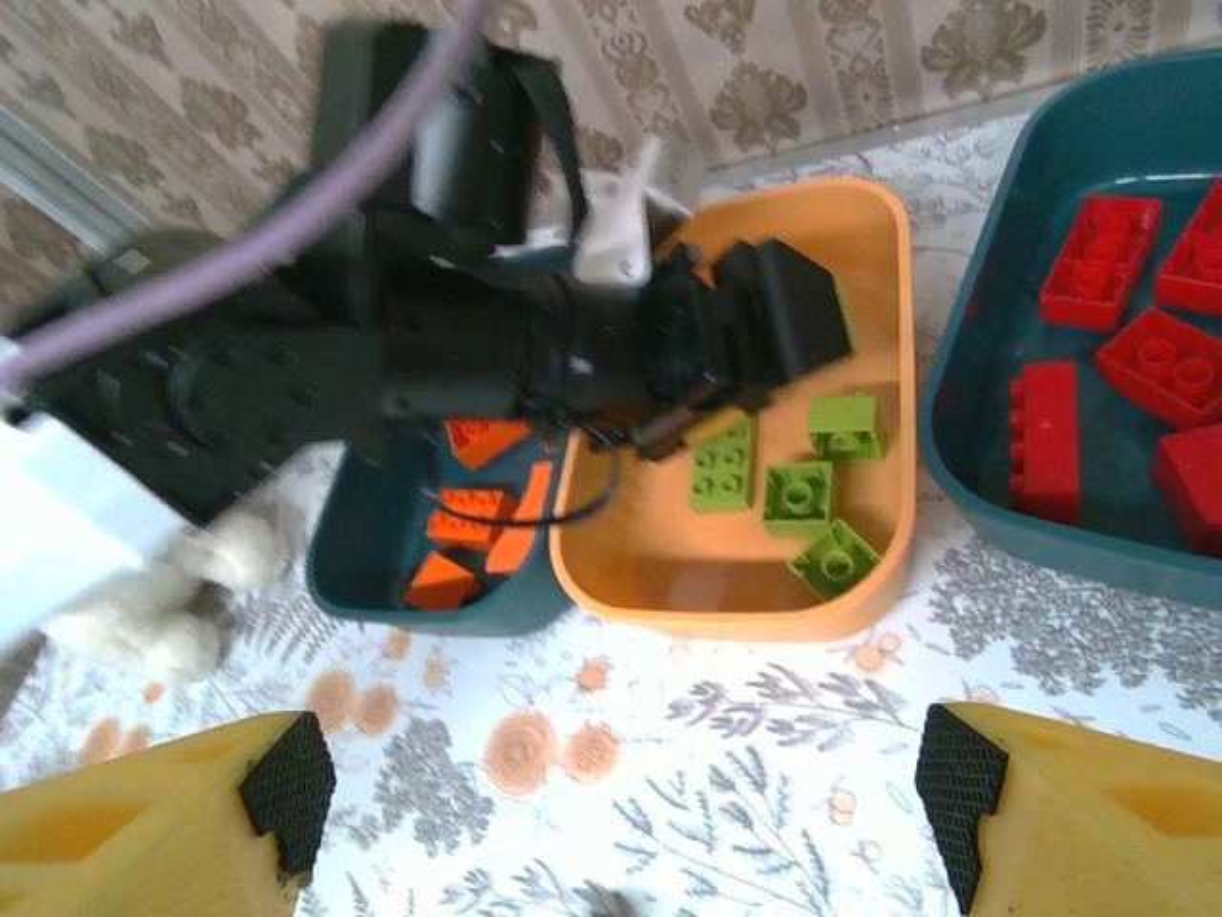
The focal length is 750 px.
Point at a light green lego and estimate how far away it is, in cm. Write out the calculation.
Location: (842, 421)
Edge pixels: (808, 426), (879, 426)
Apparent size = 879 - 808 = 71 px
Actual size ~ 3.3 cm
Depth = focal length * actual size / apparent size = 750 * 3.3 / 71 = 34.9 cm
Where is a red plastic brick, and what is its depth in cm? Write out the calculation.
Location: (1114, 234)
Edge pixels: (1071, 326), (1130, 197)
Apparent size = sqrt((1130 - 1071)**2 + (326 - 197)**2) = 142 px
Actual size ~ 6.7 cm
Depth = focal length * actual size / apparent size = 750 * 6.7 / 142 = 35.4 cm
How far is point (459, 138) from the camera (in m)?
0.217
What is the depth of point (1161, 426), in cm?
31.6
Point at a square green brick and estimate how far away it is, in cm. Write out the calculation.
Location: (799, 488)
Edge pixels: (799, 465), (799, 535)
Apparent size = 535 - 465 = 70 px
Actual size ~ 3.5 cm
Depth = focal length * actual size / apparent size = 750 * 3.5 / 70 = 37.5 cm
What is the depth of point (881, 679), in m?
0.320
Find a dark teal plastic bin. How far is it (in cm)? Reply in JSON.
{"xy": [1135, 132], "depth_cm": 35.7}
